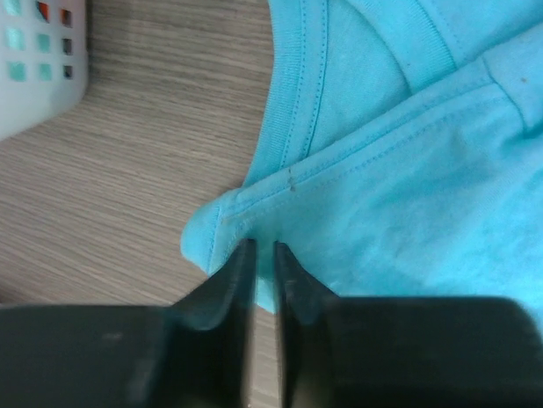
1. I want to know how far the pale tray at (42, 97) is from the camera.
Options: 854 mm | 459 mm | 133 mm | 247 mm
133 mm
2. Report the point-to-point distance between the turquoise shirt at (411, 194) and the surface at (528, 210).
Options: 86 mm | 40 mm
40 mm
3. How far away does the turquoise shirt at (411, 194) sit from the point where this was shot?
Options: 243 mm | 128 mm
128 mm
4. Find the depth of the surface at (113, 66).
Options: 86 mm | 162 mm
162 mm
